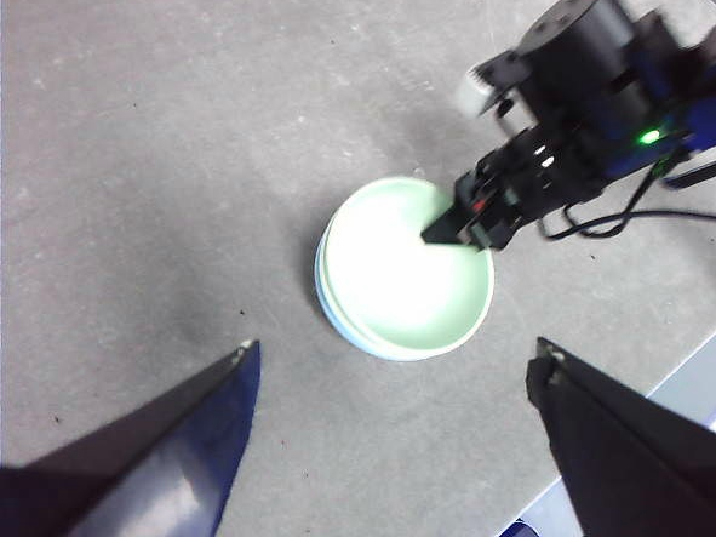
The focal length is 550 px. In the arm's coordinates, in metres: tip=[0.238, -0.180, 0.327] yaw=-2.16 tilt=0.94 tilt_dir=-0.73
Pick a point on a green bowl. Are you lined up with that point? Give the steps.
Green bowl: pixel (416, 297)
Where the gripper would land, going straight down: (313, 520)
Error right in the image ≈ 0.072 m
Error up in the image ≈ 0.168 m
Image right, in the arm's axes = (cos(yaw), sin(yaw)) = (cos(-2.16), sin(-2.16)) = (-0.556, -0.831)
Image up, in the arm's axes = (-sin(yaw), cos(yaw)) = (0.831, -0.556)
Move = error right × image right + error up × image up = 0.072 × (-0.556, -0.831) + 0.168 × (0.831, -0.556) = (0.100, -0.153) m
New position = tip + move = (0.238, -0.180) + (0.100, -0.153) = (0.338, -0.333) m
Distance to move = √(0.100² + (-0.153)²) = 0.183 m
Lined up (within 0.02 m)? 0.183 ≥ 0.02, so no
